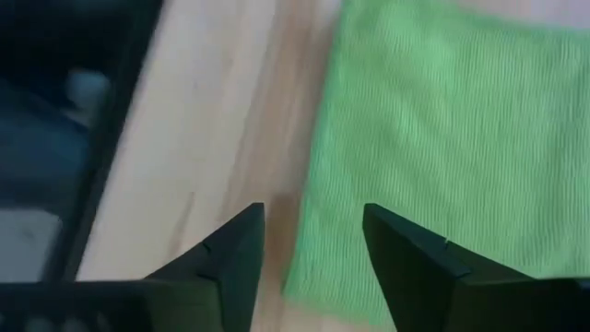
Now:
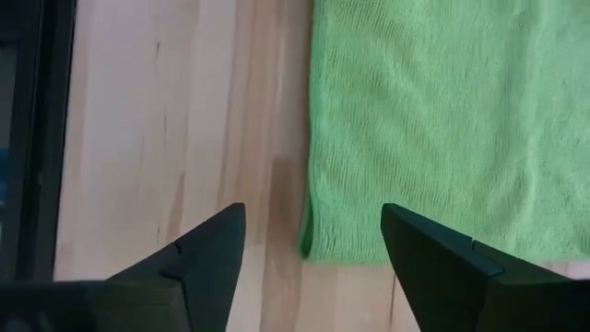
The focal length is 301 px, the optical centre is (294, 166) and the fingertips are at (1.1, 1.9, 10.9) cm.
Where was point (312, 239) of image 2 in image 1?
[295, 276]
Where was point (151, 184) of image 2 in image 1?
[167, 205]
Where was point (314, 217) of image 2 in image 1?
[299, 254]
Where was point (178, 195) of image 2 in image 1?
[185, 218]
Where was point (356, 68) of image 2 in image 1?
[365, 118]
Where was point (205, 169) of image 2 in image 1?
[211, 197]
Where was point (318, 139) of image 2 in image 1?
[314, 177]
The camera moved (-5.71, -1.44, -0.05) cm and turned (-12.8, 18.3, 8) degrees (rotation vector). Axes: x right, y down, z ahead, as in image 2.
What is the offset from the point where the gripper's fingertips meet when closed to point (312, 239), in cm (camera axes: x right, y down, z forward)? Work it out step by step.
Match in image 1: (295, 276)
Lens distortion: small
Corrected for the turn = (295, 276) rotated by (12.8, -18.3, -8) degrees = (209, 213)
Disparity in x = 209 - 312 = -103 px
Pixels from centre = 209 - 294 = -85 px
Depth = (focal length * move right - pixels from centre * move ahead) / disparity = (301 * (-5.71) - (-85) * (-0.05)) / (-103) = (-1718.71 - 4.25) / (-103) = -1722.96 / (-103) = 16.7 cm
Right of the camera = (x - centre x) * depth / focal length = (312 - 294) * 16.7 / 301 = 1.0 cm
Down from the camera = (y - centre y) * depth / focal length = (239 - 166) * 16.7 / 301 = 4.1 cm
From the fingertips = (right, down, depth) - fingertips = (1.0, 4.1, 16.7) - (1.1, 1.9, 10.9) = (-0.1, 2.2, 5.8) cm
Between the fingers? no
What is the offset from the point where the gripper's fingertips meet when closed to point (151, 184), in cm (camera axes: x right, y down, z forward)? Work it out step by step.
Match in image 1: (167, 205)
Lens distortion: small
Corrected for the turn = (167, 205) rotated by (12.8, -18.3, -8) degrees = (37, 167)
Disparity in x = 37 - 151 = -114 px
Pixels from centre = 37 - 294 = -257 px
Depth = (focal length * move right - pixels from centre * move ahead) / disparity = (301 * (-5.71) - (-257) * (-0.05)) / (-114) = (-1718.71 - 12.85) / (-114) = -1731.56 / (-114) = 15.2 cm
Right of the camera = (x - centre x) * depth / focal length = (151 - 294) * 15.2 / 301 = -7.2 cm
Down from the camera = (y - centre y) * depth / focal length = (184 - 166) * 15.2 / 301 = 0.9 cm
From the fingertips = (right, down, depth) - fingertips = (-7.2, 0.9, 15.2) - (1.1, 1.9, 10.9) = (-8.3, -1.0, 4.3) cm
Between the fingers? no
